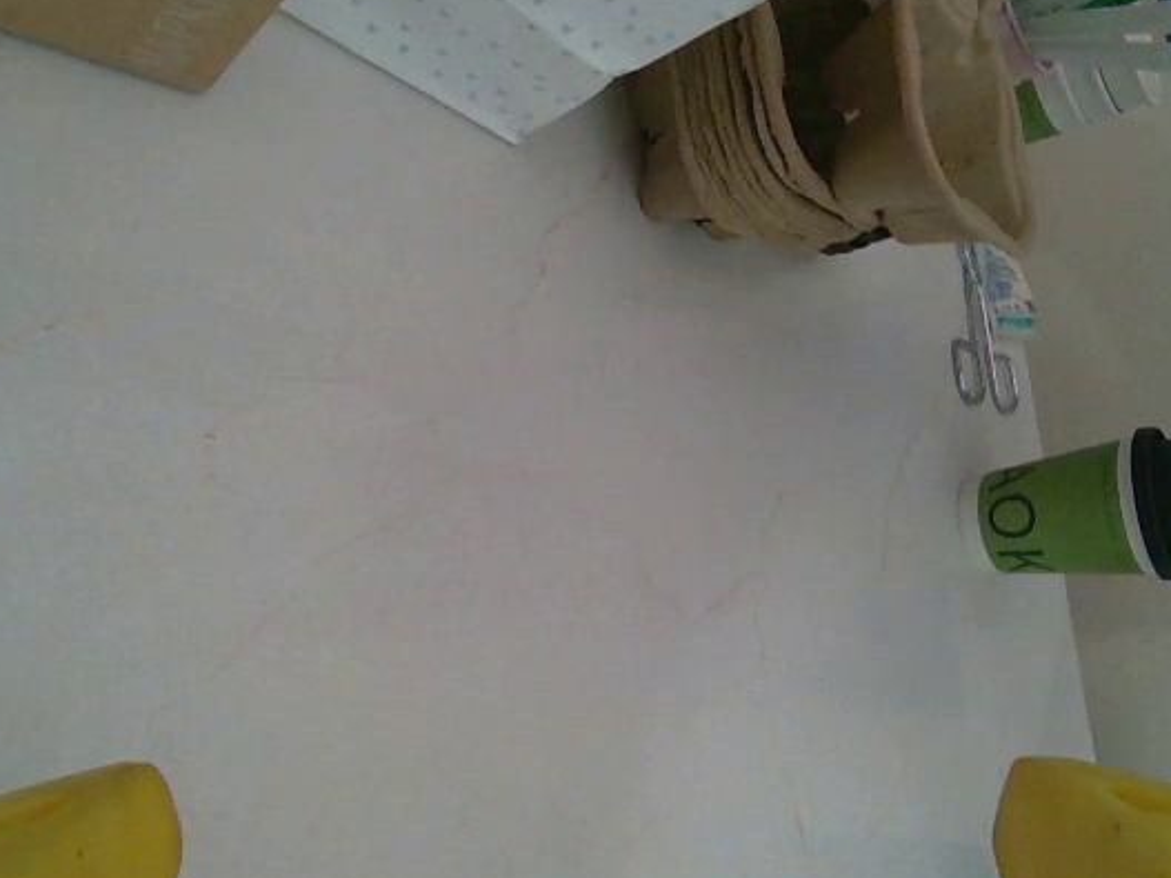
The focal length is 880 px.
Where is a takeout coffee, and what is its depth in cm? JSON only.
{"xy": [1081, 505], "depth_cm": 49.8}
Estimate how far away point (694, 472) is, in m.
0.365
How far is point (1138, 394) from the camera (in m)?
0.718
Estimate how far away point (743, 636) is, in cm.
37.0
